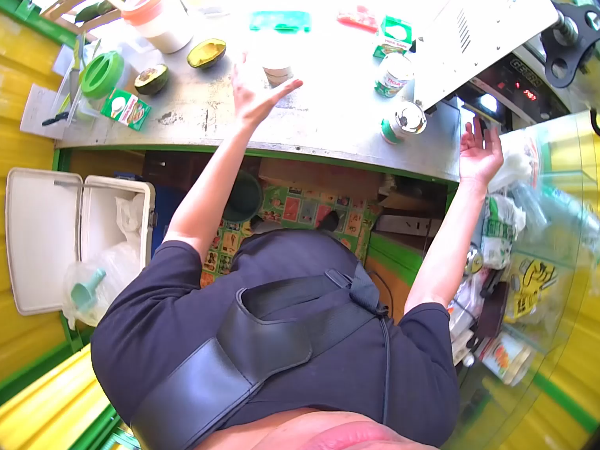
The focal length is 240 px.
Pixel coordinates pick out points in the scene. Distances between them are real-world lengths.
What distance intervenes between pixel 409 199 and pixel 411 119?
0.813 meters

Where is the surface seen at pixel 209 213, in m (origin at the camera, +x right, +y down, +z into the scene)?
(-0.151, -0.018, 0.384)

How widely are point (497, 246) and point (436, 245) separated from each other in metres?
0.269

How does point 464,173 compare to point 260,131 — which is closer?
point 464,173

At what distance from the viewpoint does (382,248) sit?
1125mm

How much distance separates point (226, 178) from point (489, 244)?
2.146 ft

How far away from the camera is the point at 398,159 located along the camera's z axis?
522 mm

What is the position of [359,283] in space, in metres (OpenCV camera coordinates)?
(0.070, 0.069, 0.276)

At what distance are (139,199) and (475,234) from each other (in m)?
1.035

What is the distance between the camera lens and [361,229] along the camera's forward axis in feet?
4.681

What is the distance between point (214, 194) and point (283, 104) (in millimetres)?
276

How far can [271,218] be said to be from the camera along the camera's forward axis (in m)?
1.429

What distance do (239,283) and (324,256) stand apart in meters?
0.171

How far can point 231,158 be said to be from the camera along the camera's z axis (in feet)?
1.275

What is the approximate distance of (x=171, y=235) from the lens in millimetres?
370

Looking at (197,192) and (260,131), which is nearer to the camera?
(197,192)

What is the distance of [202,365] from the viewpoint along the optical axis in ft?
0.523

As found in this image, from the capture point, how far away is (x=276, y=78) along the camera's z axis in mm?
431

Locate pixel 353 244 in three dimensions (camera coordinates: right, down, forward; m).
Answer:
(0.315, 0.119, 1.413)

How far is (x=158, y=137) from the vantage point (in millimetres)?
505
